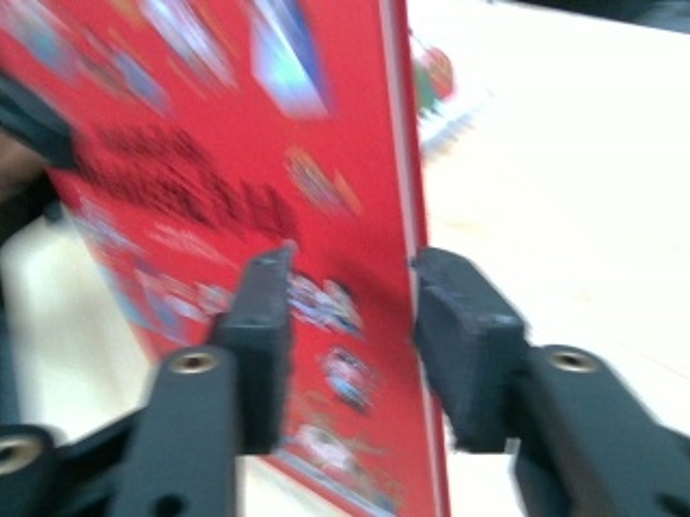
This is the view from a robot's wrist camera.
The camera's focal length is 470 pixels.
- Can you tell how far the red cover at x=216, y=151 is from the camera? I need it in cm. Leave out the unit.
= 13.9
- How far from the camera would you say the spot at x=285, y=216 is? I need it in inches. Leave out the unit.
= 5.4
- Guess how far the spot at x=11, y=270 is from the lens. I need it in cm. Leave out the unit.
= 48.9
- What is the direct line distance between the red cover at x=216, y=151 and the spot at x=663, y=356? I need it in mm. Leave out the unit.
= 244
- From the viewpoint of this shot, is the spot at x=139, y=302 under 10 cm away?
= no
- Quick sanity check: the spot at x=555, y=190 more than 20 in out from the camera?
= no
